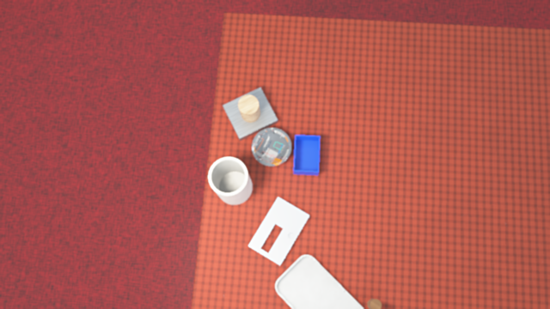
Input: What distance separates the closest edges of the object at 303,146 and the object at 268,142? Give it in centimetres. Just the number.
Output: 0.7
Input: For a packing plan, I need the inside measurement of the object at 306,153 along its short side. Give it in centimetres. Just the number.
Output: 4.9
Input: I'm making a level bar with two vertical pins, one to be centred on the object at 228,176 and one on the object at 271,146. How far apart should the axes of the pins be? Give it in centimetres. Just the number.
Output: 11.5
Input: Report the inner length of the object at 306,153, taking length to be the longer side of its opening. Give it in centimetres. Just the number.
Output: 7.4
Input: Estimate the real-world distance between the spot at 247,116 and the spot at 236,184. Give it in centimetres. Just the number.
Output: 14.7
